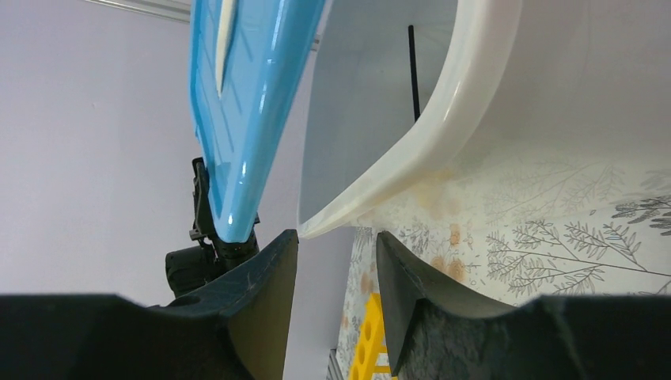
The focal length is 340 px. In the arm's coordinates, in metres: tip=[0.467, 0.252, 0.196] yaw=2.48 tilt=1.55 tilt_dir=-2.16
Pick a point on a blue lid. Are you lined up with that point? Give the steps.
Blue lid: pixel (264, 69)
Spot straight below the gripper: (666, 276)
Offset right in the image ≈ 0.015 m, ignoring height (the point only appears left of the landing spot because of the viewpoint)
Offset up in the image ≈ 0.083 m
Image right, in the arm's axes = (cos(yaw), sin(yaw)) = (cos(2.48), sin(2.48)) = (-0.789, 0.614)
Image up, in the arm's axes = (-sin(yaw), cos(yaw)) = (-0.614, -0.789)
Move = offset right × image right + offset up × image up = 0.015 × (-0.789, 0.614) + 0.083 × (-0.614, -0.789) = (-0.063, -0.056) m
Target = tip + move = (0.467, 0.252) + (-0.063, -0.056) = (0.404, 0.196) m
Length of the move = √((-0.063)² + (-0.056)²) = 0.084 m
Lined up (within 0.02 m)? 0.084 ≥ 0.02, so no
